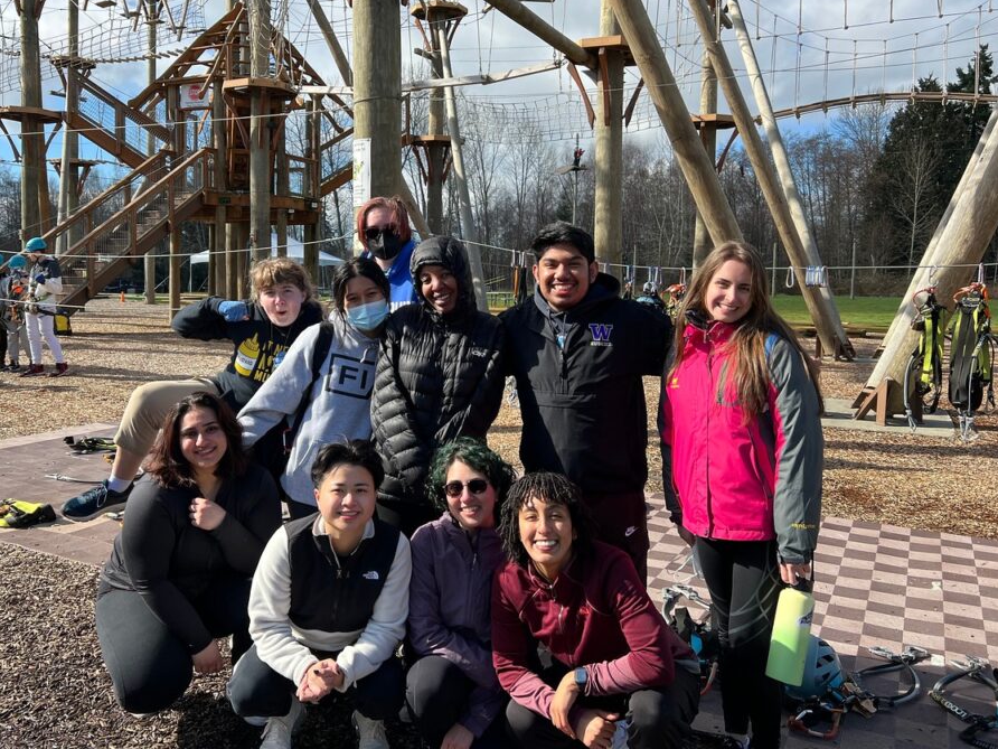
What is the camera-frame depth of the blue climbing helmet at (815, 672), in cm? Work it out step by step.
Edges: (825, 640), (797, 700)
True size across the line of sight ≈ 23.1 cm
Apparent size = √((825 - 797)² + (700 - 640)²) = 66 px
Focal length ≈ 810 px
Depth = focal length × true size / apparent size = 810 × 23.1 / 66 = 283.5 cm
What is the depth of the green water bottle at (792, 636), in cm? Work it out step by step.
Edges: (798, 586), (784, 685)
True size across the line of sight ≈ 29.2 cm
Apparent size = √((798 - 784)² + (685 - 586)²) = 100 px
Depth = focal length × true size / apparent size = 810 × 29.2 / 100 = 236.5 cm
